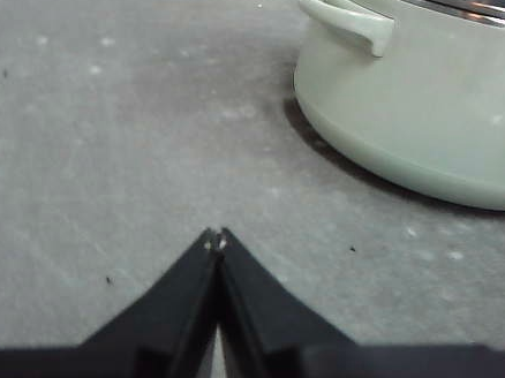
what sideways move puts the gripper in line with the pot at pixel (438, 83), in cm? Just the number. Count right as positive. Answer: 13.3
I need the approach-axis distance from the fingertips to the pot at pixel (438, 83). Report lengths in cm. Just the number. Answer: 19.2
